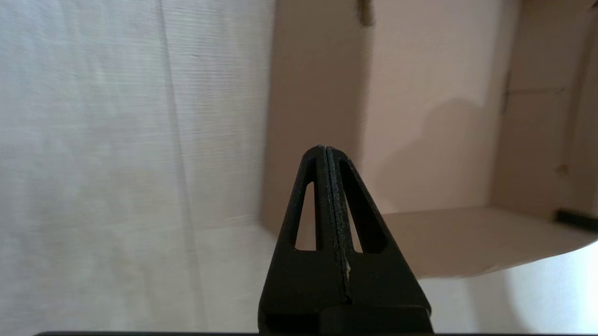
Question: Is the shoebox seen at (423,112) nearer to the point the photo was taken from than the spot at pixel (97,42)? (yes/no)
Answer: no

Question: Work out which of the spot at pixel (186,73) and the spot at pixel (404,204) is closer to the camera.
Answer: the spot at pixel (186,73)

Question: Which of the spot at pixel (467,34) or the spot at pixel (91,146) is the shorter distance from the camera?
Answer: the spot at pixel (91,146)

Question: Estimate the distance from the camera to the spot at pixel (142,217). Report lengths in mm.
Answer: 224 millimeters

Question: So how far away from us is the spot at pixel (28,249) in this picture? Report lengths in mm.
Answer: 197 millimeters

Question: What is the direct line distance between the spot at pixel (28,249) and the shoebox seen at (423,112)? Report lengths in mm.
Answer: 334 millimeters

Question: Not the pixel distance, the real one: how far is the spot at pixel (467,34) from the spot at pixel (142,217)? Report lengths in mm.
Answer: 338 millimeters

